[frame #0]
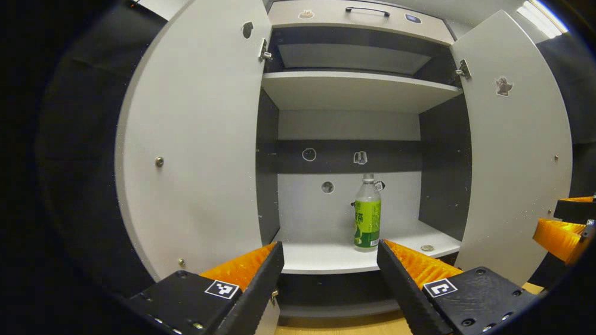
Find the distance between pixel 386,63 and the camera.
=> The camera is 48.5 cm from pixel 386,63.
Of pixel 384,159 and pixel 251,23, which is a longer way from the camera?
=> pixel 384,159
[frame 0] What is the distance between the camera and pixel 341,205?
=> Around 58.5 cm.
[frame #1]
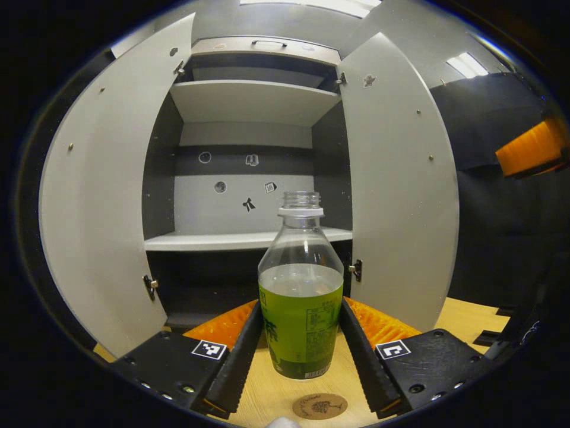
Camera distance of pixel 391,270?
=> It's roughly 29.7 cm from the lens.
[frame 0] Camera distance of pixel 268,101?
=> Somewhere near 46.8 cm.
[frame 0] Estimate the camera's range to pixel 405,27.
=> 28.4 cm.
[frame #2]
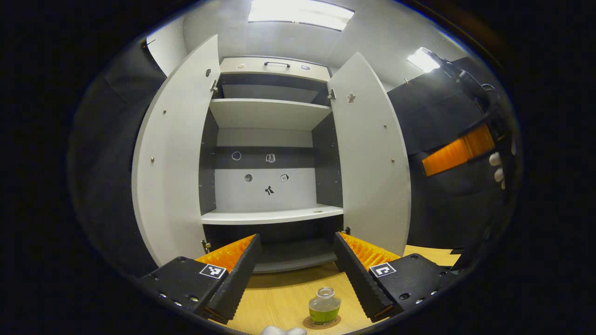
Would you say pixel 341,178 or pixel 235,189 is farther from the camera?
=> That's pixel 235,189.
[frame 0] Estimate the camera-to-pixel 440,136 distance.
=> Somewhere near 42.5 cm.
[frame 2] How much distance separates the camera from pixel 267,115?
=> The camera is 59.2 cm from pixel 267,115.
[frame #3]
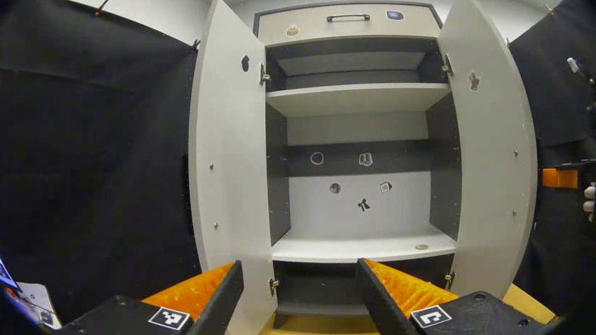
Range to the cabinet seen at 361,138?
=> Roughly 73.7 cm.
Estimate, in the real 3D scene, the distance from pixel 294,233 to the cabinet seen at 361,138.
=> Close to 41.8 cm.
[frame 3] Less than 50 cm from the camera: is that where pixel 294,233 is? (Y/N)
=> N
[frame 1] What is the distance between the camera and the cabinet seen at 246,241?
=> It's 35.4 cm away.
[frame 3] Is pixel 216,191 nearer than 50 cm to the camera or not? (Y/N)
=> Y
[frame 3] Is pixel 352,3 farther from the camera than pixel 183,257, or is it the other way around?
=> Pixel 183,257 is the more distant one.
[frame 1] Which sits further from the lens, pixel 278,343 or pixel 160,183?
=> It's pixel 160,183.
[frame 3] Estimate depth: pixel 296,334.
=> About 54.3 cm.
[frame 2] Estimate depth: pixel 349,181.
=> It's roughly 45.3 cm from the lens.
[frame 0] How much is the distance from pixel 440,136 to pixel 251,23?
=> Looks like 56.3 cm.
